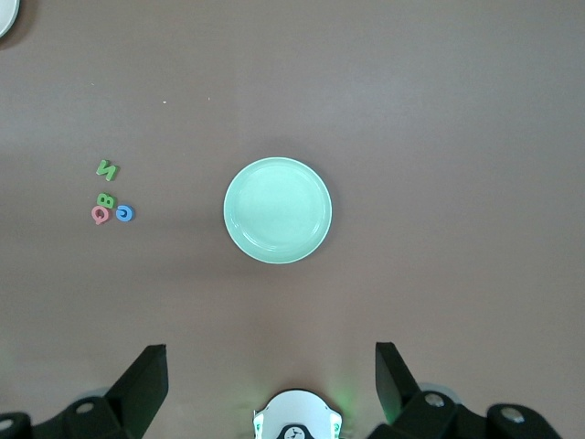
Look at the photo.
Query: Checking: how far is the spot at pixel column 542, row 190 from my camera right now? In centimeters, please. Use a full sentence.
Result: The spot at pixel column 542, row 190 lies at roughly 65 cm from the camera.
Query: In the actual world, the spot at pixel column 542, row 190 is how far from the spot at pixel column 269, row 261? In centimeters, please. Use a full sentence.
Result: Taking depth into account, the spot at pixel column 542, row 190 and the spot at pixel column 269, row 261 are 52 cm apart.
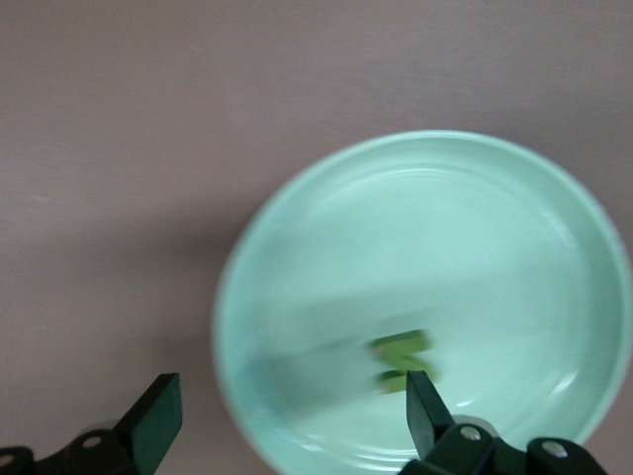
Query: Checking: how far is the spot at pixel column 78, row 85 from my camera right now? In centimeters, please. Use a full sentence.
Result: The spot at pixel column 78, row 85 lies at roughly 18 cm from the camera.
Query: In the actual world, the spot at pixel column 410, row 107 is how far from the spot at pixel column 271, row 109? In centimeters, please. Use a full sentence.
Result: Taking depth into account, the spot at pixel column 410, row 107 and the spot at pixel column 271, row 109 are 7 cm apart.
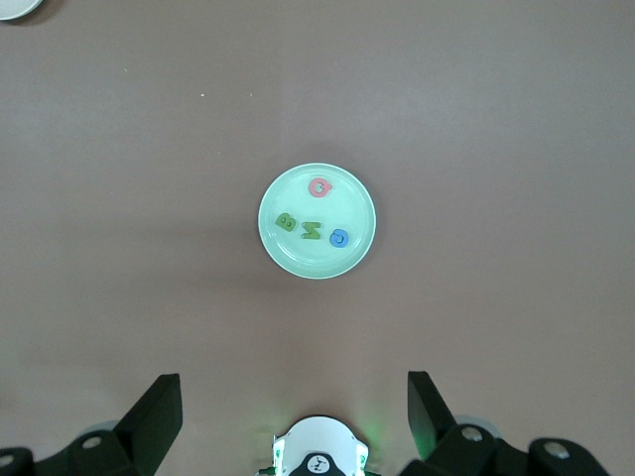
Query: Checking: how far is the spot at pixel column 574, row 294 from my camera right now? In centimeters, please. Use a full sentence.
Result: The spot at pixel column 574, row 294 lies at roughly 68 cm from the camera.
Query: In the actual world, the spot at pixel column 178, row 110 is how far from the spot at pixel column 512, row 157? In centimeters, please. Use a full sentence.
Result: Taking depth into account, the spot at pixel column 178, row 110 and the spot at pixel column 512, row 157 are 56 cm apart.
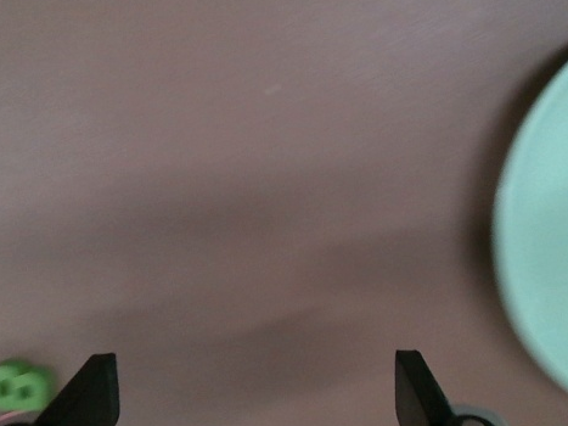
Query: Checking: how far is the spot at pixel column 554, row 48 from my camera right now? In centimeters, please. Use a full sentence.
Result: The spot at pixel column 554, row 48 lies at roughly 21 cm from the camera.
Query: In the actual world, the spot at pixel column 554, row 48 is how far from the spot at pixel column 221, row 157? In centimeters, please. Use a full sentence.
Result: Taking depth into account, the spot at pixel column 554, row 48 and the spot at pixel column 221, row 157 are 16 cm apart.
